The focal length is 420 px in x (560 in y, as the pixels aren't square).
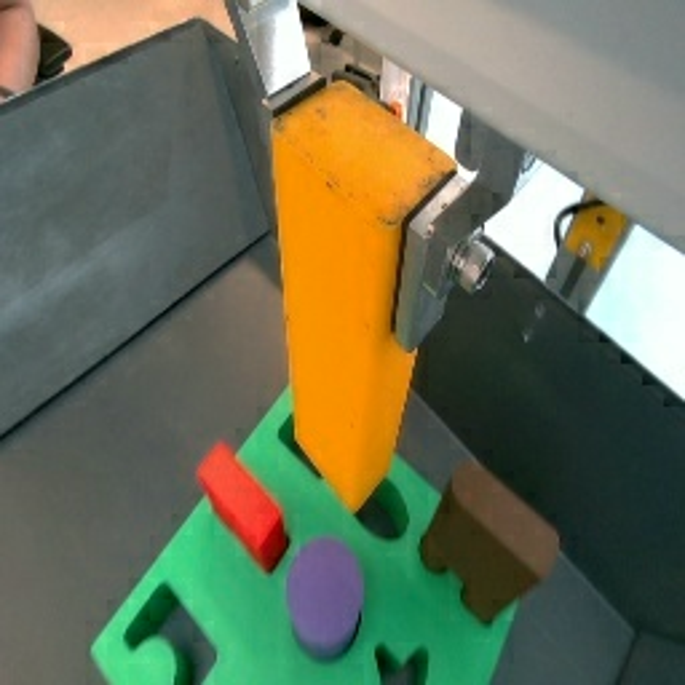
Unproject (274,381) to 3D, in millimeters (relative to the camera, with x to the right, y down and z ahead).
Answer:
(-65, 31, 451)

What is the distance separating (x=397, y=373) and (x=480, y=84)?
11.1cm

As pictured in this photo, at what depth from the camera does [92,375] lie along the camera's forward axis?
44.8 cm

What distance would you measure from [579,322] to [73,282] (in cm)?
48.1

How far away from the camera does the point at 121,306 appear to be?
46.2 centimetres

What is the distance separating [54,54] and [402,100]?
833 millimetres

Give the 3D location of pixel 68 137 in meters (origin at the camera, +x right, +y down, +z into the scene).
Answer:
(-0.283, -0.163, 0.439)

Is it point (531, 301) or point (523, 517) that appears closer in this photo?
point (523, 517)

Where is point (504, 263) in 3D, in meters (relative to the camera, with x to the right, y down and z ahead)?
(0.140, -0.049, 0.344)

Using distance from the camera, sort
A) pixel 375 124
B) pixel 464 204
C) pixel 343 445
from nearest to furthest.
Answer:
pixel 464 204
pixel 375 124
pixel 343 445

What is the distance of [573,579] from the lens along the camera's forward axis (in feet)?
1.198

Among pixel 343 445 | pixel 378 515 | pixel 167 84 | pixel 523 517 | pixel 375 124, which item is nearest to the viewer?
pixel 375 124

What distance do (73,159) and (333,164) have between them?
434 mm

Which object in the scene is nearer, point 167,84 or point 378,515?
point 378,515

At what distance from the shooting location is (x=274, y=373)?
0.455 m

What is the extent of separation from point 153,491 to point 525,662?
1.127 feet

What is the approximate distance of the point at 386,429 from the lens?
0.681 ft

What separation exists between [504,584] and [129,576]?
30.3 centimetres

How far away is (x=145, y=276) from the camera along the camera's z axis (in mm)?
475

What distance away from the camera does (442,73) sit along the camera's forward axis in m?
0.080

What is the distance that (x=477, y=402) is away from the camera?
1.304 feet

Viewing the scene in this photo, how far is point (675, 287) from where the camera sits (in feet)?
1.452

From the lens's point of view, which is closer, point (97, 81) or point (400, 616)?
point (400, 616)
